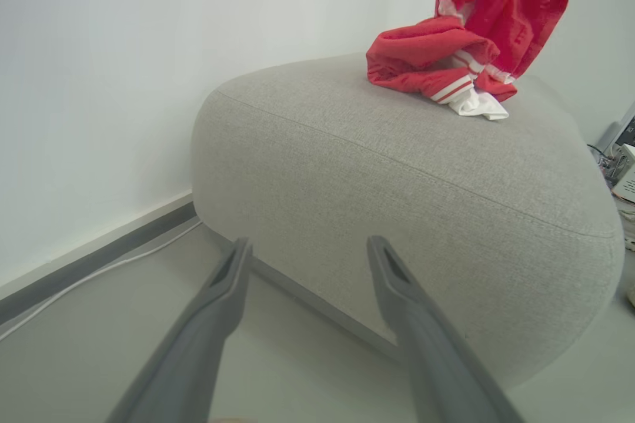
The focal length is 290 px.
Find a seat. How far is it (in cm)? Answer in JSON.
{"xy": [408, 193], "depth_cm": 28.8}
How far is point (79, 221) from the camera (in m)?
0.472
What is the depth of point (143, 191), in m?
0.553
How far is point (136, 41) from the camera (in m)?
0.413
